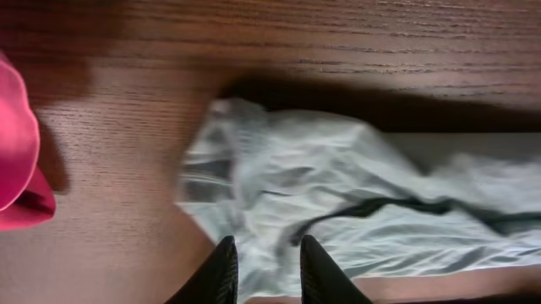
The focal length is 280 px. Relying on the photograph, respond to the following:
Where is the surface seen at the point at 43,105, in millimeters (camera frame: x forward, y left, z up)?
(119, 100, 21)

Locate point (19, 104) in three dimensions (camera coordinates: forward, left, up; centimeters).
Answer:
(9.8, 9.1, 1.7)

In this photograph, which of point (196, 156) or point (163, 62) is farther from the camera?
point (196, 156)

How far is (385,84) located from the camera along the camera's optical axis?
0.129m

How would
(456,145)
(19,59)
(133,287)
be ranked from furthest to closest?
(133,287), (456,145), (19,59)

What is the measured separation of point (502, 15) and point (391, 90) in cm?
4.9

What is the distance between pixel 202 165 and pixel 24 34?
85 millimetres

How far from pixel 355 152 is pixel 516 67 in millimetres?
86

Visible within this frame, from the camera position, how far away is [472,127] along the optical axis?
0.505ft

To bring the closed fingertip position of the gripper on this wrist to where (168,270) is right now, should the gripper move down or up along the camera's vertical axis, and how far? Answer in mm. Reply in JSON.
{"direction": "down", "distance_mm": 70}

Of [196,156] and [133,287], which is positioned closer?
[196,156]

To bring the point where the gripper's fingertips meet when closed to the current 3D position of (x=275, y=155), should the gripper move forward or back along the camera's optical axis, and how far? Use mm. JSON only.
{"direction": "forward", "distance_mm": 34}

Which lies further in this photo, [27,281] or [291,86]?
[27,281]

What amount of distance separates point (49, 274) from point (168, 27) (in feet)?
0.780

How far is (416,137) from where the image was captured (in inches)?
5.44

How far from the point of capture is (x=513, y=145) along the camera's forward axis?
0.139 m

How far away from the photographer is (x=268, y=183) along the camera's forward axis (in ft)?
0.461

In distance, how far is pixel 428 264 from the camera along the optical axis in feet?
0.789

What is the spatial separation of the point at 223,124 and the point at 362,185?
80 millimetres

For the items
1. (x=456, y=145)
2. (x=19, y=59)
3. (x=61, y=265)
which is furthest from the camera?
(x=61, y=265)

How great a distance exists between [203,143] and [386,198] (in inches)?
4.13

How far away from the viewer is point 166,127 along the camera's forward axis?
134mm

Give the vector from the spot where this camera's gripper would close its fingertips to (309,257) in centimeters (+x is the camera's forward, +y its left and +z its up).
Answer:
(-1.9, -1.2, 0.4)

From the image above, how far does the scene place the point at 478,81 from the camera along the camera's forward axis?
0.133 metres

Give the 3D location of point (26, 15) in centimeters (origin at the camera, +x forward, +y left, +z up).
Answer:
(9.5, 8.5, 4.8)

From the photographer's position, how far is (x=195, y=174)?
14.6 centimetres

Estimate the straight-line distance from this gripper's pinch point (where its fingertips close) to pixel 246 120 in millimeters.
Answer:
55
